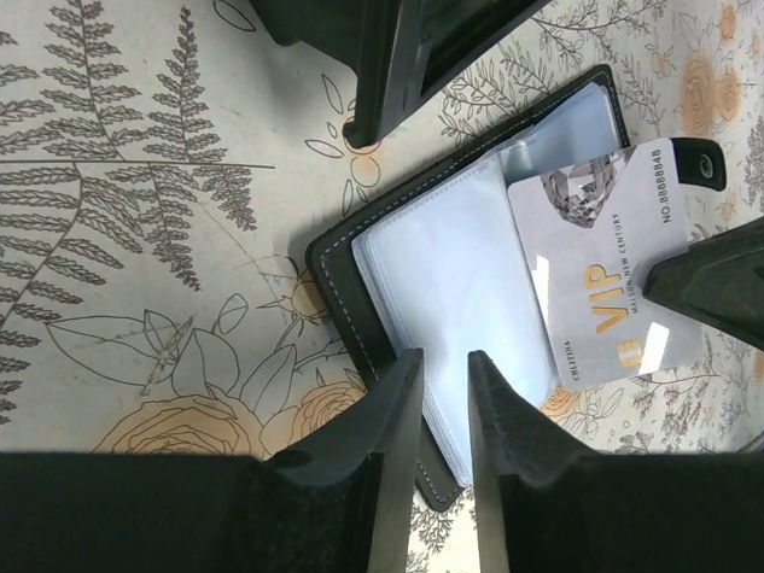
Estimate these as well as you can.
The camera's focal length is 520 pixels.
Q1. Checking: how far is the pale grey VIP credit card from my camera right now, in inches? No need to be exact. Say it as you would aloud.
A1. Seven inches.

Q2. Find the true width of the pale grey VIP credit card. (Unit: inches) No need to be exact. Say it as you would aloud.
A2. Two inches.

